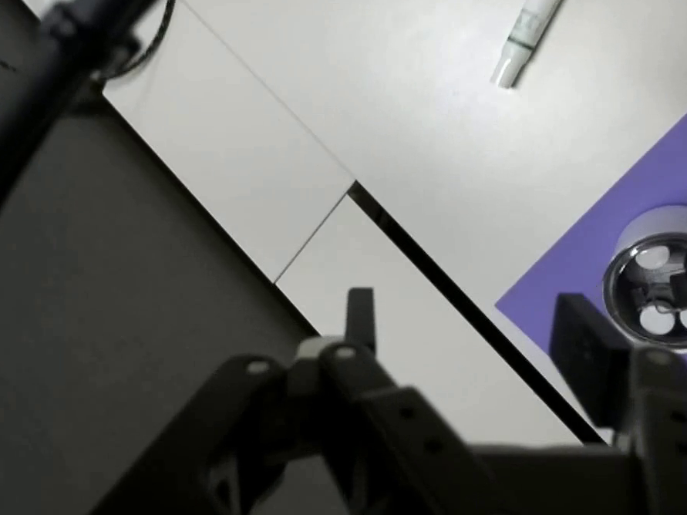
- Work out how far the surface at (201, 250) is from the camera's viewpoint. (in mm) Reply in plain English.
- 669 mm.
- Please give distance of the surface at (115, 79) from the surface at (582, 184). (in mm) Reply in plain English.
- approx 561 mm
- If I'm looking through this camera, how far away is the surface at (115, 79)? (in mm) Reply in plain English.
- Its depth is about 708 mm.
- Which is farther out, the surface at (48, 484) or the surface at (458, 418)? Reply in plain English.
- That would be the surface at (458, 418).
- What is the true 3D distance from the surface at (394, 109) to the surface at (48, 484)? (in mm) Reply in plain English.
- I get 424 mm.
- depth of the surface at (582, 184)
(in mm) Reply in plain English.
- It's about 465 mm away.
